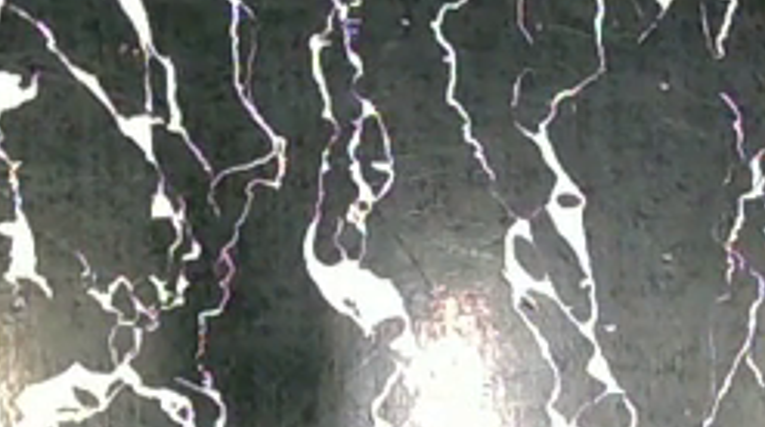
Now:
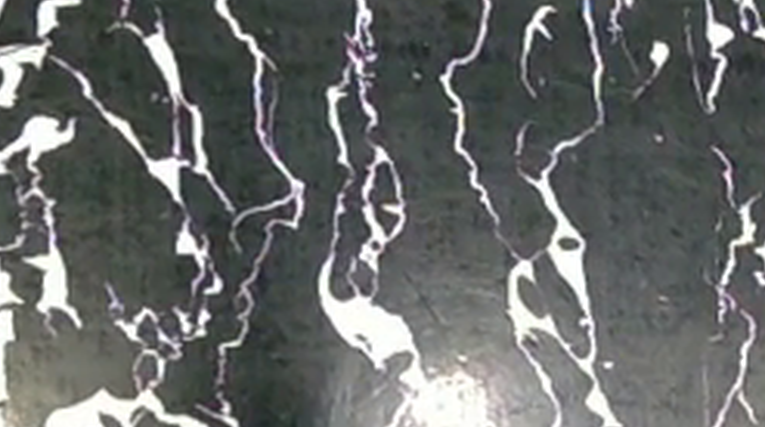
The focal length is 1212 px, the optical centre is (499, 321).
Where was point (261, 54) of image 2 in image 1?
[238, 0]
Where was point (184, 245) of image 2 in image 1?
[159, 209]
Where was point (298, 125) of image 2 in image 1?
[279, 77]
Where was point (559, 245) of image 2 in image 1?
[558, 203]
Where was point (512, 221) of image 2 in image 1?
[508, 177]
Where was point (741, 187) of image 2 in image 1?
[752, 137]
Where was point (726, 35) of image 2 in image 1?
out of view
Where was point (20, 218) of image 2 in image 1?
out of view
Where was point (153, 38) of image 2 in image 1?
out of view
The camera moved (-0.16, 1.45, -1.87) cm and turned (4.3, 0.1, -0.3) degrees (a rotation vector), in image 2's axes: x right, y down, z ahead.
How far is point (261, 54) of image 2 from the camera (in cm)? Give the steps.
Match in image 1: (238, 0)
Lens distortion: small
Without the rotation = (238, 0) rotated by (-4.3, -0.1, 0.3) degrees = (242, 94)
Shift in y = 94 - 54 = 40 px
Pixels from centre = 94 - 321 = -227 px
Depth = (focal length · move down - pixels from centre · move ahead) / shift = (1212 · 1.45 - (-227) · (-1.87)) / 40 = (1757.4 - 424.49) / 40 = 1332.91 / 40 = 33.3 cm
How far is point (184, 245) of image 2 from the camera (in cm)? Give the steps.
Match in image 1: (159, 209)
Lens distortion: small
Without the rotation = (159, 209) rotated by (-4.3, -0.1, 0.3) degrees = (158, 298)
Shift in y = 298 - 245 = 53 px
Pixels from centre = 298 - 321 = -23 px
Depth = (focal length · move down - pixels from centre · move ahead) / shift = (1212 · 1.45 - (-23) · (-1.87)) / 53 = (1757.4 - 43.01) / 53 = 1714.39 / 53 = 32.3 cm
